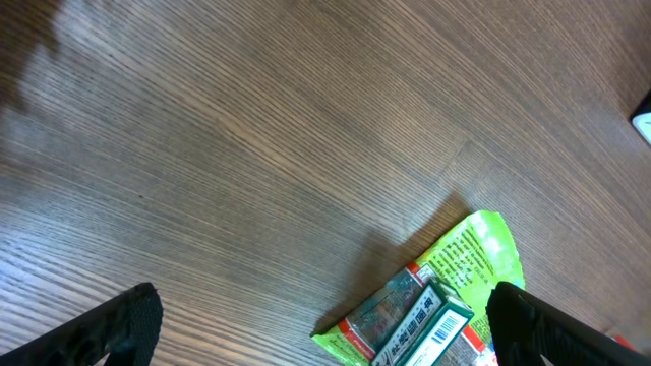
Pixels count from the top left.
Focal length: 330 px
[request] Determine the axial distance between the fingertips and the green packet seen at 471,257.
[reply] around 0.146 m
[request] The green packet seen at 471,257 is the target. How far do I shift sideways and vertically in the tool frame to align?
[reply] right: 0.119 m, down: 0.101 m
